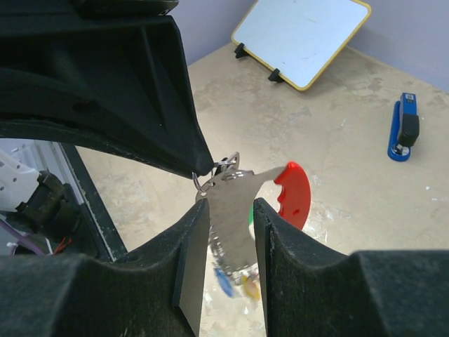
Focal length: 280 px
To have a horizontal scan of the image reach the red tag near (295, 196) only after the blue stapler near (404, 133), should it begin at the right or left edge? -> right
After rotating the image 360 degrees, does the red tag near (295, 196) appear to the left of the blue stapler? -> yes
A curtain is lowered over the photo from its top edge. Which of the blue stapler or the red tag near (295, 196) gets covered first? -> the blue stapler
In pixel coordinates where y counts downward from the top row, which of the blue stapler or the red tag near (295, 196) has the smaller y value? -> the blue stapler
